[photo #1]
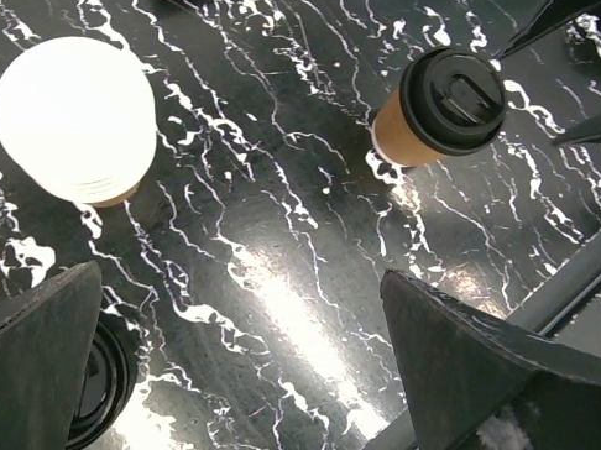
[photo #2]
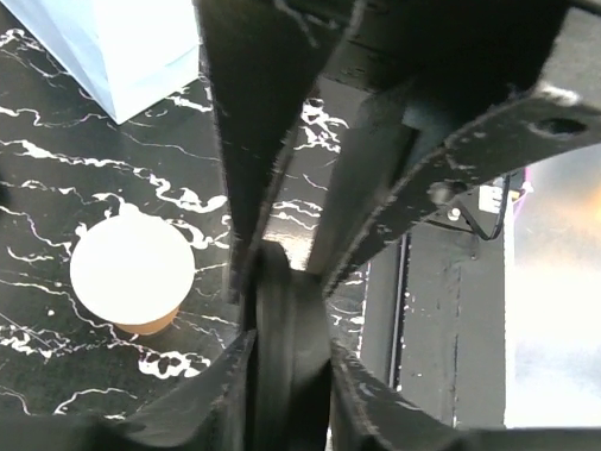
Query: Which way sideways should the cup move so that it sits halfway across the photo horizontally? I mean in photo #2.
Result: right
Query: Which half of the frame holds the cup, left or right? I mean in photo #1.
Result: right
